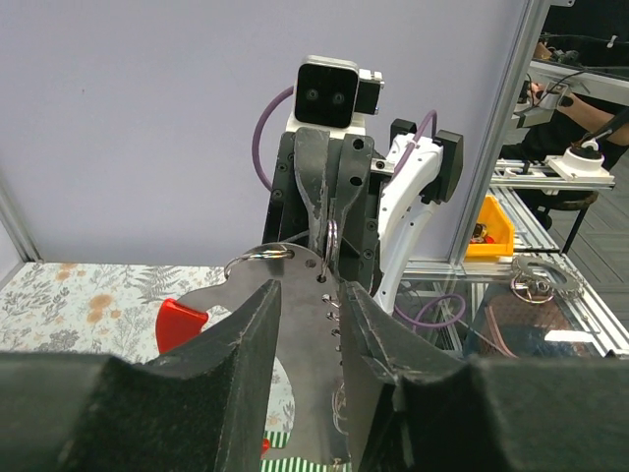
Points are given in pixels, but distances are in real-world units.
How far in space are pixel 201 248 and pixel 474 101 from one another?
2.196ft

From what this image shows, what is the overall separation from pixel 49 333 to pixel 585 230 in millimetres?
2981

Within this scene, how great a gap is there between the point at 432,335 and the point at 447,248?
0.816ft

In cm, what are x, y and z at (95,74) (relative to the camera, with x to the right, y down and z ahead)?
(-40.2, -30.3, 68.7)

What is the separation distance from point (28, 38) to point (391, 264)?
0.726 meters

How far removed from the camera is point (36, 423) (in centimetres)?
3.0

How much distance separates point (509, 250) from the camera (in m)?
0.920

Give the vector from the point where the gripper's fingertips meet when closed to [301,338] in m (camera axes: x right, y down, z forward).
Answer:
(-0.003, 0.026, 0.025)

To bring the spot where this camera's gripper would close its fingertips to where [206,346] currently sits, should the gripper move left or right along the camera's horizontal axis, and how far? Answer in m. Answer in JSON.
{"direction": "left", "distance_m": 0.020}

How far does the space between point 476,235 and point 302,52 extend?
2.078 ft

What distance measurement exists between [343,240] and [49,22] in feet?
2.391

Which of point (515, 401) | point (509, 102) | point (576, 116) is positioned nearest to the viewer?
point (515, 401)

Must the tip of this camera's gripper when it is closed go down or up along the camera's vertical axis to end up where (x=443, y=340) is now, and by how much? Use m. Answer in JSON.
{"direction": "down", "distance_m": 0.174}

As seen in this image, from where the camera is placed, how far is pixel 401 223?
0.556 meters

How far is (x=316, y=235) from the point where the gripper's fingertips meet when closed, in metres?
0.027

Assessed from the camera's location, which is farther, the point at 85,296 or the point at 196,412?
the point at 85,296

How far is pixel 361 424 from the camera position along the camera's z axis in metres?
0.080

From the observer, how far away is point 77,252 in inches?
36.48

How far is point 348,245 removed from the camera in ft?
0.730

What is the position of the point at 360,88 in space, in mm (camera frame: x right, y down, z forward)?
(30, -105, 264)

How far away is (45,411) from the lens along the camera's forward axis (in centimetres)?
3.0

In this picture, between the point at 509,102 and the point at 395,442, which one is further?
the point at 509,102

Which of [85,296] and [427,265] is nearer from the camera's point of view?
[85,296]

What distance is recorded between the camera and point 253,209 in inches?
33.75

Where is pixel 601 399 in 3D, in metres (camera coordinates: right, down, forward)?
(0.024, 0.013, 0.031)

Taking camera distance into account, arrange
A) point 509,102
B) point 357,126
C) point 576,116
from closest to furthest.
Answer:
point 357,126
point 509,102
point 576,116

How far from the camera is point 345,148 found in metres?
0.236
